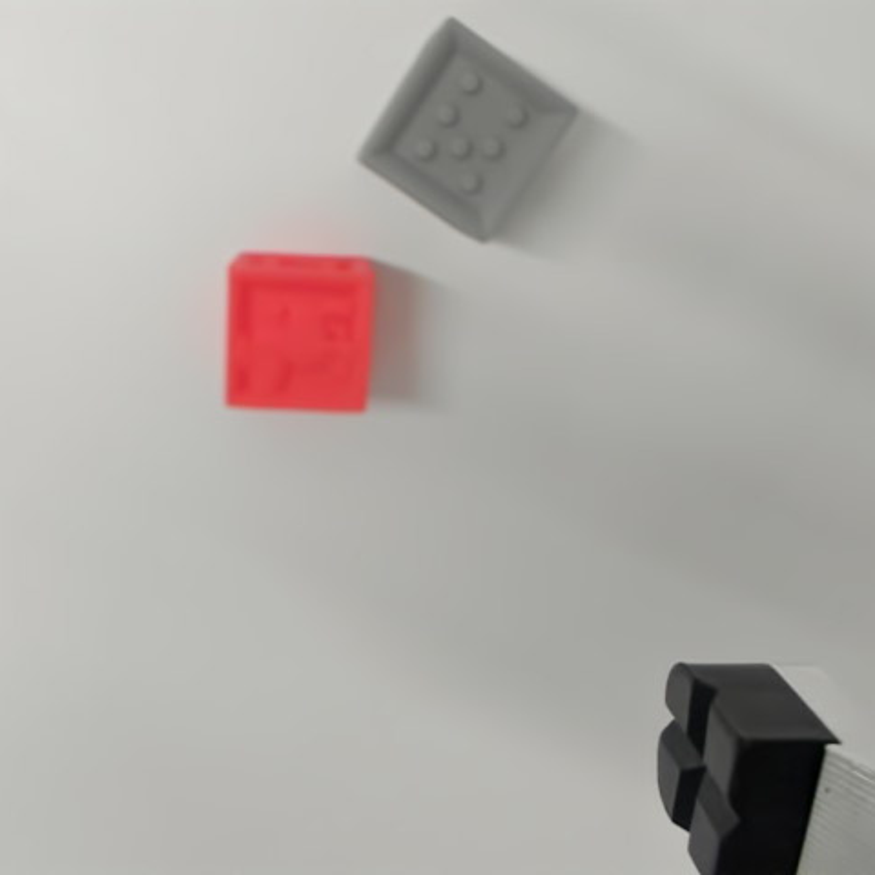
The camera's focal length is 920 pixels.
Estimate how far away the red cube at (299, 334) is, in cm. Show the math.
True size: about 5.8 cm
Opposite edges: (297, 409), (303, 258)
Apparent size = sqrt((303 - 297)^2 + (409 - 258)^2) = 151 px
Distance = focal length * true size / apparent size = 920 * 5.8 / 151 = 35.3 cm
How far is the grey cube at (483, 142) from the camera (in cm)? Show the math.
True size: about 5.6 cm
Opposite edges: (401, 86), (532, 175)
Apparent size = sqrt((532 - 401)^2 + (175 - 86)^2) = 158 px
Distance = focal length * true size / apparent size = 920 * 5.6 / 158 = 32.6 cm
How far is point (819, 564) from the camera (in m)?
0.425
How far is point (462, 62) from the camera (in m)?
0.320
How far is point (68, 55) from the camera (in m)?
0.366
